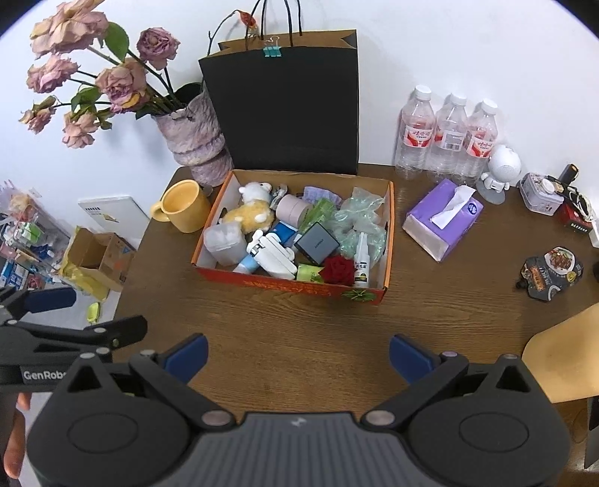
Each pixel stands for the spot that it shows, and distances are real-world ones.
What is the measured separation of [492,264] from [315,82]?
47.1 cm

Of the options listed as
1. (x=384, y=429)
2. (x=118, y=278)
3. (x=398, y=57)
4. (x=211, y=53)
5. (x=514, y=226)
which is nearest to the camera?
(x=384, y=429)

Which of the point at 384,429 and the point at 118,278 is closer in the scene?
the point at 384,429

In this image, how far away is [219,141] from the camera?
0.542 m

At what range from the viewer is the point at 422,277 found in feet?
1.574

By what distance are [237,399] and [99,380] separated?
1.349 ft

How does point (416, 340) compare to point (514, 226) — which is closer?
point (416, 340)

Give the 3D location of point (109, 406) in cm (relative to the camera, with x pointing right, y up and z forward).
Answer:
(-4.7, -3.3, 5.0)

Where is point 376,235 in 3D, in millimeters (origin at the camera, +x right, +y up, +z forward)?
(133, 62, 479)

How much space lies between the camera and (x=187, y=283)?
537 millimetres

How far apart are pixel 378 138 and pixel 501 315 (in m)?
0.454

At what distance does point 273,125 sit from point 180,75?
274 mm

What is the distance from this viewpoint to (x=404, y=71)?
0.391 m

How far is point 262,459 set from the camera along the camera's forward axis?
0.043m

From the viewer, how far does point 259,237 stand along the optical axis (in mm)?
491

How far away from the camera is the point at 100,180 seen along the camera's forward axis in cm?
84.1

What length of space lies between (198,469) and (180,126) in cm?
57.1

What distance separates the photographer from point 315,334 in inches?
18.12

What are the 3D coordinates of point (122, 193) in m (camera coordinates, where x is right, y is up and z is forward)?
(-0.703, 0.302, 0.908)

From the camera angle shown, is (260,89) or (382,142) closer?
(260,89)

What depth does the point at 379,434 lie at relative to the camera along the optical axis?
0.163ft

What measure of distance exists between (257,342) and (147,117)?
630 mm

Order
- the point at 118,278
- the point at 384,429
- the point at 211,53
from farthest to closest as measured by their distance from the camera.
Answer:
1. the point at 118,278
2. the point at 211,53
3. the point at 384,429
